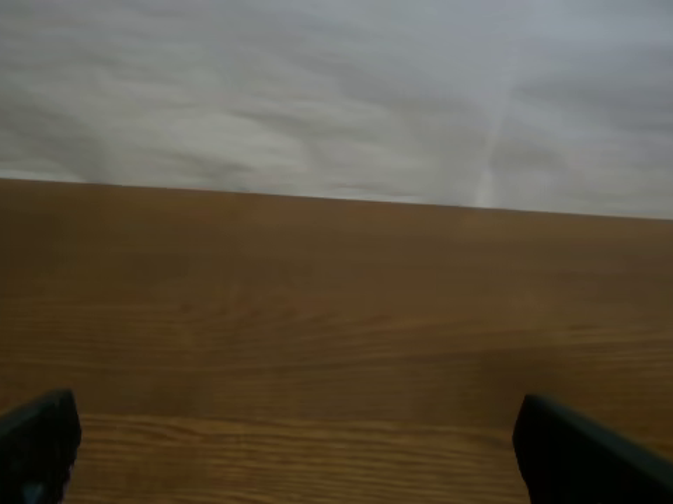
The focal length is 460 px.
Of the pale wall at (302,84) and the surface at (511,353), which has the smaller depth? surface at (511,353)
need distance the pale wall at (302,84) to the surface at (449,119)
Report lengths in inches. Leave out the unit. 7.8
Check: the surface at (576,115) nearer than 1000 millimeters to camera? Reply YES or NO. YES
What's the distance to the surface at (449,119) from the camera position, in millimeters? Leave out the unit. 609
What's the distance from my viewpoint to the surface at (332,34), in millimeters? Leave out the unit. 543
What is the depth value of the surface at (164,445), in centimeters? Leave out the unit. 27.7
